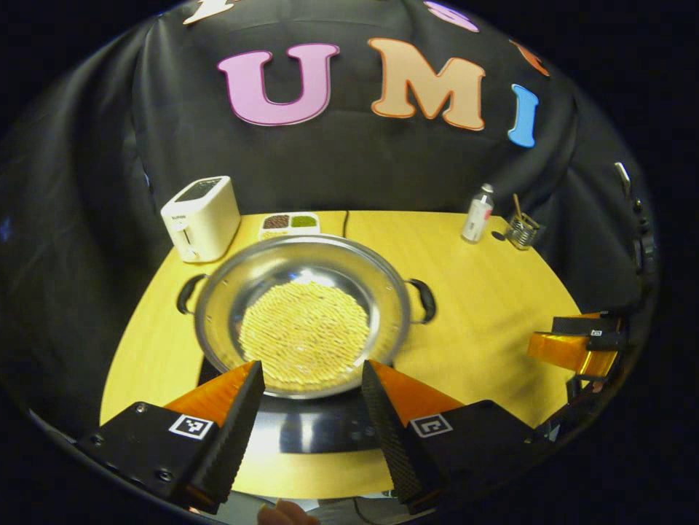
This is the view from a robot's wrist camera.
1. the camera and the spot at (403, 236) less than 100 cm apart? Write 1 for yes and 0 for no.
1
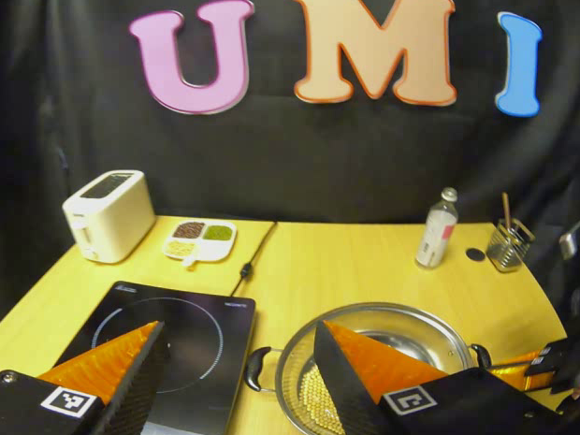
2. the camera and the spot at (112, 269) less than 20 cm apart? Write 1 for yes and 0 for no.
0
